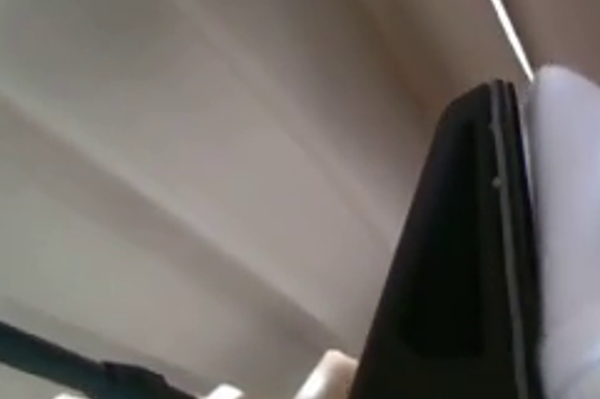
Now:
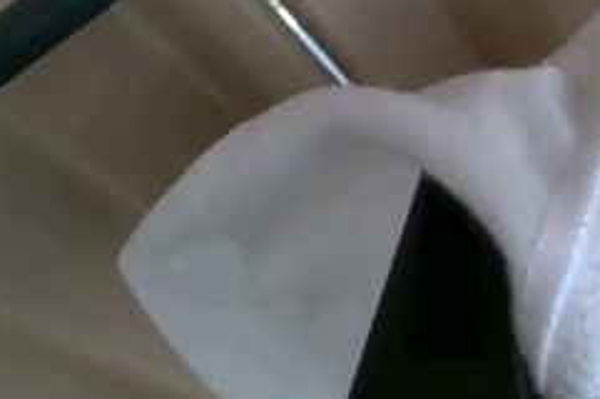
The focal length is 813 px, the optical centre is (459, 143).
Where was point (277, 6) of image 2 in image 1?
out of view
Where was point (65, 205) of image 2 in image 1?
[120, 5]
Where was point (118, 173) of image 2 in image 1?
out of view
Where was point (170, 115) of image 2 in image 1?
out of view
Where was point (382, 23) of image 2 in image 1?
out of view
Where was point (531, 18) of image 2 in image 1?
out of view
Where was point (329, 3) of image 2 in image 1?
out of view
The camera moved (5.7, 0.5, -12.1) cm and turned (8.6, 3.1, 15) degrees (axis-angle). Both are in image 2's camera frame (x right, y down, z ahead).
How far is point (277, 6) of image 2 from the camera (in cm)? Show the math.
In image 1: out of view, so can't triangulate
Depth by eye ≈ 68.3 cm
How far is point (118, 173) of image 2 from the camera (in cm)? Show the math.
In image 1: out of view, so can't triangulate
Depth by eye ≈ 73.2 cm
